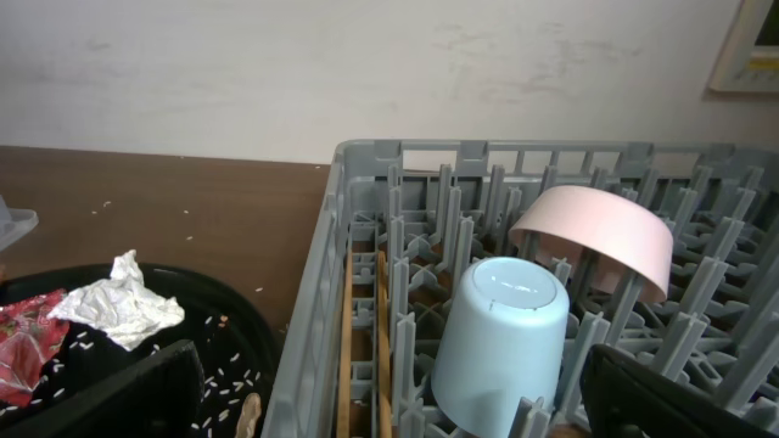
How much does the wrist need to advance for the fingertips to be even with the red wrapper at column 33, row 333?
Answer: 16.5 cm
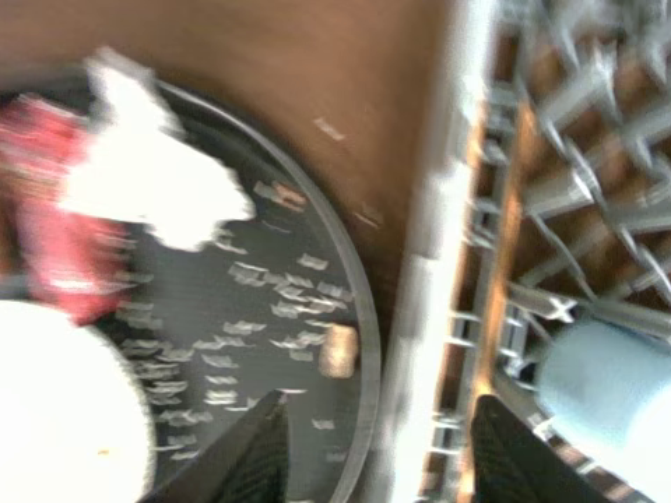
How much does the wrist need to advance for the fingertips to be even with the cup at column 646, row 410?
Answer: 6.7 cm
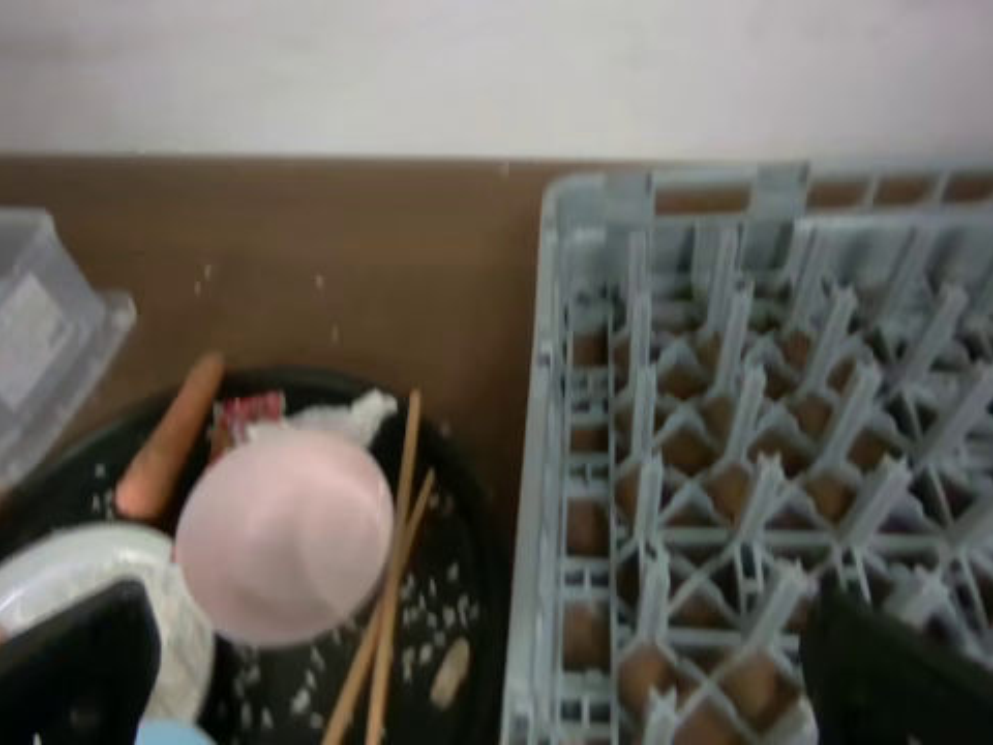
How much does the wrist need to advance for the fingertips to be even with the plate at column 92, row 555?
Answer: 26.4 cm
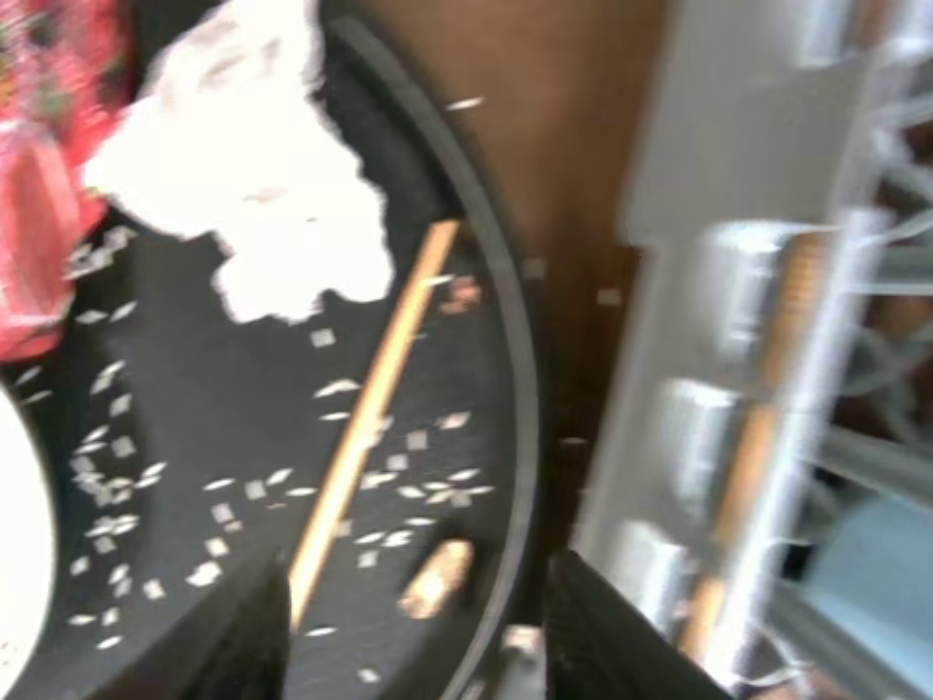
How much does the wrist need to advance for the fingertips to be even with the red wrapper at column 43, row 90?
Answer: 14.0 cm
